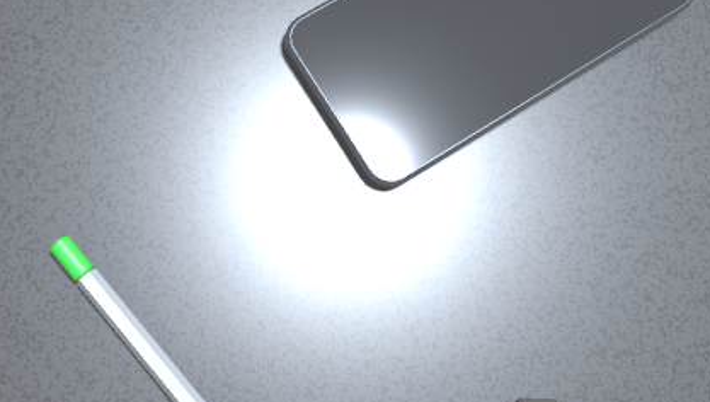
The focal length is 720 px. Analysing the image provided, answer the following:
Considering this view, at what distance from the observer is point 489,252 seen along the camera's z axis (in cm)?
25.5

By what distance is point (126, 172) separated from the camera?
0.238 metres

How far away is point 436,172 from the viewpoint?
256mm

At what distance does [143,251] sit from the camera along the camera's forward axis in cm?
23.6

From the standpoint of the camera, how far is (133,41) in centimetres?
24.4

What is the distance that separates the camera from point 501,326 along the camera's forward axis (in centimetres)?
25.3

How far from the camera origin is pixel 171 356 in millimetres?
233

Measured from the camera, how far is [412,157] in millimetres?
247
